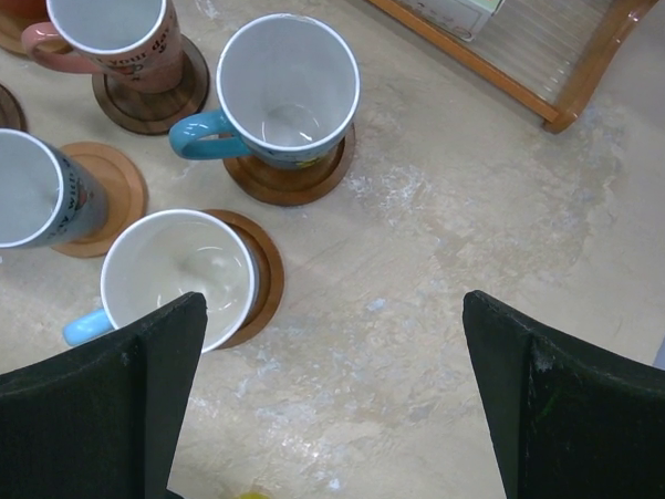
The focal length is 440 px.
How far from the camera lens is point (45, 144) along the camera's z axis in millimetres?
253

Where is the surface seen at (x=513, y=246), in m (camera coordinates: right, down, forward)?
(0.157, -0.003, 0.374)

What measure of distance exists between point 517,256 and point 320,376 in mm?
197

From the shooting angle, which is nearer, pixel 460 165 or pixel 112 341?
pixel 112 341

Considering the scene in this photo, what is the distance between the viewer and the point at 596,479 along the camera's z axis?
73 mm

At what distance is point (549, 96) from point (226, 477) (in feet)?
1.391

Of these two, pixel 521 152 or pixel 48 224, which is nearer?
pixel 48 224

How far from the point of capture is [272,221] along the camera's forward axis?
0.356 meters

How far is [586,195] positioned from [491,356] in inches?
12.93

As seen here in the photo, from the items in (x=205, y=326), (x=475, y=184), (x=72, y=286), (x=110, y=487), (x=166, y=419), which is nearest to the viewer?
(x=110, y=487)

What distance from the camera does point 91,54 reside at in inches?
10.19

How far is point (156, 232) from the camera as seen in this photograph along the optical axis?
257 mm

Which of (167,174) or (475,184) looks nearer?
(167,174)

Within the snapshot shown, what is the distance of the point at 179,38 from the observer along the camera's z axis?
299 millimetres

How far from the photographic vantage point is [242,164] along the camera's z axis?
1.139 ft

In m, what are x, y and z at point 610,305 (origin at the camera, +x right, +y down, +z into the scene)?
(0.247, 0.050, 0.380)

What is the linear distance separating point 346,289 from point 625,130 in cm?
29.4

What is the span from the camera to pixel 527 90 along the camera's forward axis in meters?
0.358

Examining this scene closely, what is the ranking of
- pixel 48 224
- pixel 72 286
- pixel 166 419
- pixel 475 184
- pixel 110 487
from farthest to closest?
pixel 475 184, pixel 72 286, pixel 48 224, pixel 166 419, pixel 110 487

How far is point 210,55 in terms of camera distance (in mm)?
358

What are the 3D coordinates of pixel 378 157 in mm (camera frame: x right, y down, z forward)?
(39, -77, 367)

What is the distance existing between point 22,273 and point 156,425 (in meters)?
0.301

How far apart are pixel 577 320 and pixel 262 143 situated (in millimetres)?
311
